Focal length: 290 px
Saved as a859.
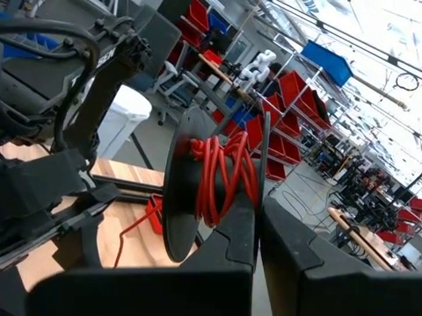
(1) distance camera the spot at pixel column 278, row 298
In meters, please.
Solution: 0.07 m
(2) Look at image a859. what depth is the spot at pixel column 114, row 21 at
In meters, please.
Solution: 0.39 m
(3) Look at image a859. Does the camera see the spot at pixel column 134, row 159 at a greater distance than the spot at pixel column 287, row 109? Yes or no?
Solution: no
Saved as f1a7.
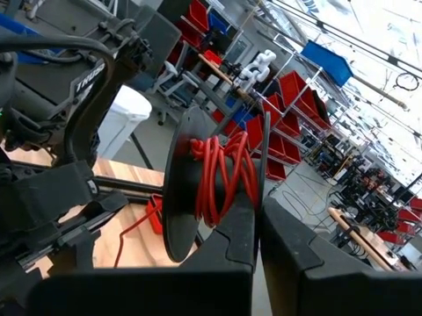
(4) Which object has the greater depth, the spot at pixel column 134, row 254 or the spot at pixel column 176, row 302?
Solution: the spot at pixel column 134, row 254
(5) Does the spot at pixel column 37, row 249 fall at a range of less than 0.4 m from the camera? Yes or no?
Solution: yes
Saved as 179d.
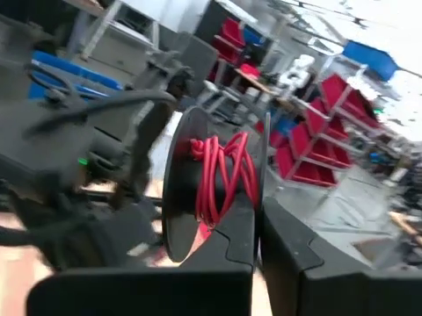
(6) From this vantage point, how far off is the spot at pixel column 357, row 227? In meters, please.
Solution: 3.77 m
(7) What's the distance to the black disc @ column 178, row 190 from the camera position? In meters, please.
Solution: 0.12 m
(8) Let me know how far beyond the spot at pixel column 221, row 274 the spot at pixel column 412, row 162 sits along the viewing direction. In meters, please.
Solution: 4.34 m
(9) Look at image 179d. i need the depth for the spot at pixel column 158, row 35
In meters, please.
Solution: 4.76 m
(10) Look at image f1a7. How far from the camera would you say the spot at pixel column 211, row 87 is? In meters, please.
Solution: 4.00 m
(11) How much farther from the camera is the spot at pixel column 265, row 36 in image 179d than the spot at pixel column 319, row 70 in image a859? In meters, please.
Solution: 2.10 m
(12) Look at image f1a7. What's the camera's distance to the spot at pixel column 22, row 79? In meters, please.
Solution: 0.28 m
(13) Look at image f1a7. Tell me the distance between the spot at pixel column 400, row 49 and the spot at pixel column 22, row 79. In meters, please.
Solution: 4.60 m
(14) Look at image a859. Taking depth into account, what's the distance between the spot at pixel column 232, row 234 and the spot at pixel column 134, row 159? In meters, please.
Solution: 2.69 m
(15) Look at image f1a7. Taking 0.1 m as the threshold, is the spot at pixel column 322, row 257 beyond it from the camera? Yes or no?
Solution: no
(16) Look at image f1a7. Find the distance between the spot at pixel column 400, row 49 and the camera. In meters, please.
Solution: 3.67 m
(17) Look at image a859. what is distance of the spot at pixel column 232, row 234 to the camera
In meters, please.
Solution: 0.07 m
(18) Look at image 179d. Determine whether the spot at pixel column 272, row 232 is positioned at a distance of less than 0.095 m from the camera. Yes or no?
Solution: yes
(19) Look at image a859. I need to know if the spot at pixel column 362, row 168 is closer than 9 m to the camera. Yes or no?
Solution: yes
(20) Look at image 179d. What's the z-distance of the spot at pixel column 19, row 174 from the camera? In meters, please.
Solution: 0.19 m
